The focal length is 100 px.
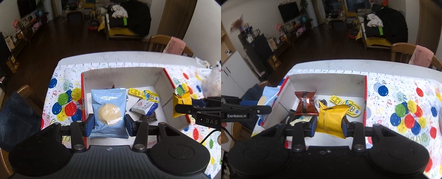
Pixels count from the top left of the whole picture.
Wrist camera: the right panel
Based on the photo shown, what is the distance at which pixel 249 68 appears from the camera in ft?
5.013

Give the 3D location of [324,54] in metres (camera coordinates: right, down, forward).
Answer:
(-0.095, -0.824, 2.031)

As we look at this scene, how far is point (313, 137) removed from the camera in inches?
12.05

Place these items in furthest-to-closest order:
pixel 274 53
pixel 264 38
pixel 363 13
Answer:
pixel 363 13, pixel 274 53, pixel 264 38

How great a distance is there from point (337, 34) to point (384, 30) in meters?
1.690

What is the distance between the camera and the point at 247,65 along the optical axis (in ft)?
4.834

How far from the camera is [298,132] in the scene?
76 mm

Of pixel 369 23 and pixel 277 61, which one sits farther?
pixel 277 61

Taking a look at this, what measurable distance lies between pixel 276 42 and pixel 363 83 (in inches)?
114.23

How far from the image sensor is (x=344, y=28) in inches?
117.02

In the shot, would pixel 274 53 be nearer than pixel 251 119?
No

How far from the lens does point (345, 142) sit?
0.916 ft

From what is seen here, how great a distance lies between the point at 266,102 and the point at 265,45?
7.644 feet

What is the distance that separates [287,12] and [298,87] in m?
3.783

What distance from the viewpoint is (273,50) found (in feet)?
6.928

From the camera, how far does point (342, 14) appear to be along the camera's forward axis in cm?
270.2

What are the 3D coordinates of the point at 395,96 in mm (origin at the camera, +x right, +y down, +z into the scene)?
(250, 10, 331)
